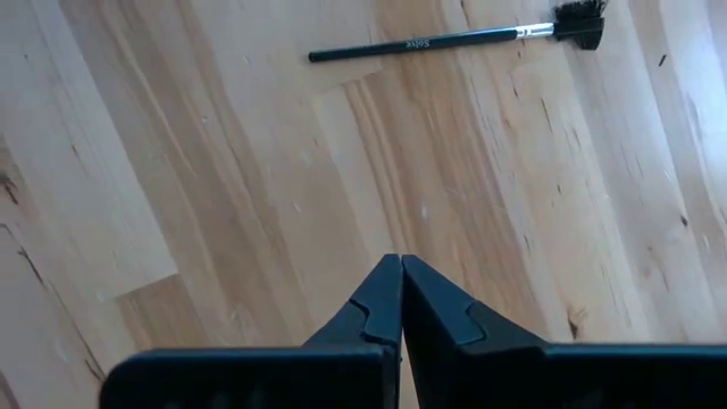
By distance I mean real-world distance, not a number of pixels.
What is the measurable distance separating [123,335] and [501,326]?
0.181 m

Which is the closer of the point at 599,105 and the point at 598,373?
the point at 598,373

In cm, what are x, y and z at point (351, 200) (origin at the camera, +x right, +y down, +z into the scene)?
(-0.9, -0.3, 18.3)

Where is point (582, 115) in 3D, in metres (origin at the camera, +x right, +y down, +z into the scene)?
(0.114, -0.049, 0.197)

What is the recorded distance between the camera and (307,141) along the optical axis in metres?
0.179

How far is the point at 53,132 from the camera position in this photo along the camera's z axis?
0.537 feet

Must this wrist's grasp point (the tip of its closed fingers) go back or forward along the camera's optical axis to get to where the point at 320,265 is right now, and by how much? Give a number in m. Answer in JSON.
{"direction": "forward", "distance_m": 0.074}

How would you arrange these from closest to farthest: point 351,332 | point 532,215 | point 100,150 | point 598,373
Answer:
point 598,373 → point 351,332 → point 100,150 → point 532,215

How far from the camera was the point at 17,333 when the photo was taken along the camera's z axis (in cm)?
16.7

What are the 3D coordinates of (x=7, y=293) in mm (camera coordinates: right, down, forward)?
(-163, 39, 165)

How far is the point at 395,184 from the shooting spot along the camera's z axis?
0.186m

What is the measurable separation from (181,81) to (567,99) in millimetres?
194

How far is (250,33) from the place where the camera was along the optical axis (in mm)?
172

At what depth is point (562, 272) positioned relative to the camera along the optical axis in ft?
0.660

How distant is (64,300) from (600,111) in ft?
0.930

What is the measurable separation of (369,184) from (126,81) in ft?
0.397

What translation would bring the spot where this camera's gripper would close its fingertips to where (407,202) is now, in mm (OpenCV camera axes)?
(8, -20, 78)

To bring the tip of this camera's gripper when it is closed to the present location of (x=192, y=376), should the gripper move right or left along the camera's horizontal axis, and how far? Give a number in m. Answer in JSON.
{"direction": "left", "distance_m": 0.027}

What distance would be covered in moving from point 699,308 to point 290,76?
0.263 m

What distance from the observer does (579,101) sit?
0.645ft

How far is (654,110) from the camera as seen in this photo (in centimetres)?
20.3

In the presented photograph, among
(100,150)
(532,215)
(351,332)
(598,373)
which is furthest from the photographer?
(532,215)

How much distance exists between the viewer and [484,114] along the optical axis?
0.623 feet

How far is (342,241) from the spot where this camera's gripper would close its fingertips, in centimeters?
7.9

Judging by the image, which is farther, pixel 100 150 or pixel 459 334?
pixel 100 150

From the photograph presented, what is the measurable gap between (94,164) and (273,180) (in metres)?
0.080

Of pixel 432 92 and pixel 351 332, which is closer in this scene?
pixel 351 332
